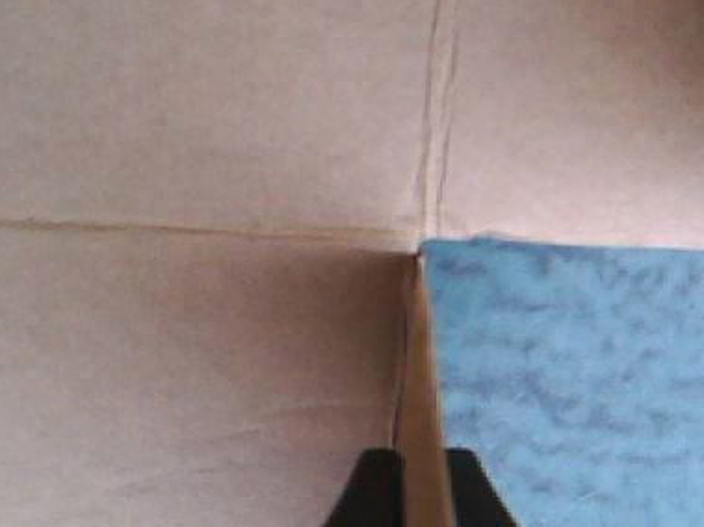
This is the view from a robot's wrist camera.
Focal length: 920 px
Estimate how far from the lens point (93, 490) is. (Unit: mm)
152
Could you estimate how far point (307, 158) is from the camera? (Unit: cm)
14.0
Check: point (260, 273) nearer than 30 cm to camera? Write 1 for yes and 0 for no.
1
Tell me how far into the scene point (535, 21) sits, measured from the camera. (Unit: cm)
13.8
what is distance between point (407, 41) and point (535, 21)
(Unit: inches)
0.8
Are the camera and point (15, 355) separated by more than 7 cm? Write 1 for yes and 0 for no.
1
